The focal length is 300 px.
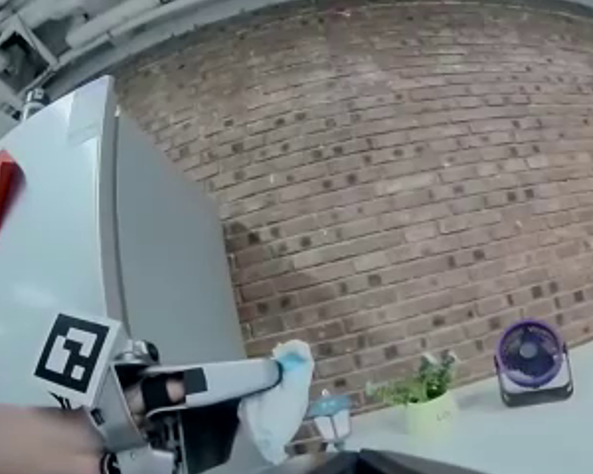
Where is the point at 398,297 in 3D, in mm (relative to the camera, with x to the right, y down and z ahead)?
(309, 179, 857)

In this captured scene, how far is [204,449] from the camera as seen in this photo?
0.213 metres

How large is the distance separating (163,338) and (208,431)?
0.281 meters

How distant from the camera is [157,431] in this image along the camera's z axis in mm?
201

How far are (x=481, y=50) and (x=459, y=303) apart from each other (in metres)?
1.101

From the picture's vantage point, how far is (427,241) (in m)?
0.888

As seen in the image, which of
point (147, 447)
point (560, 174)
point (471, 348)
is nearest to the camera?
point (147, 447)

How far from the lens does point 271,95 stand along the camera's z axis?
45.17 inches

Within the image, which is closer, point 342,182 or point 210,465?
point 210,465

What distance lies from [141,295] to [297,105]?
0.910 meters

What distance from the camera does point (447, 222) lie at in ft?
2.932

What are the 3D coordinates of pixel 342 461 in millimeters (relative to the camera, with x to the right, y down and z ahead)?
(13, 75, 81)

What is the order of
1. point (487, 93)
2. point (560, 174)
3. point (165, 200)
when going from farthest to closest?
1. point (487, 93)
2. point (560, 174)
3. point (165, 200)

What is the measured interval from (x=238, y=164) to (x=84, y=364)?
0.968m

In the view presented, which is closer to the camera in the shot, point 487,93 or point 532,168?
point 532,168

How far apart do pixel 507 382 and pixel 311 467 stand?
69.3cm

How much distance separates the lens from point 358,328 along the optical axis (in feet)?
2.797

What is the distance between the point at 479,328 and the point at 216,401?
873mm

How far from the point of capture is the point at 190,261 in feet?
2.192

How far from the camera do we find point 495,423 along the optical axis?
17.20 inches

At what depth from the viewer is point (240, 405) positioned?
211 millimetres

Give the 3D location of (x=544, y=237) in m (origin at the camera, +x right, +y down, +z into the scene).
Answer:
(0.842, -0.037, 0.816)
